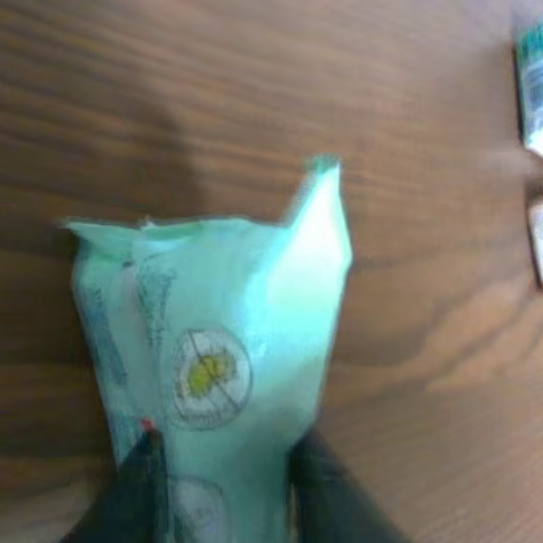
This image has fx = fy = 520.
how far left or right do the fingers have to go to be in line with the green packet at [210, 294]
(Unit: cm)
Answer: 0.1 cm left
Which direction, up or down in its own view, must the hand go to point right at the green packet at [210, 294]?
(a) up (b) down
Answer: a
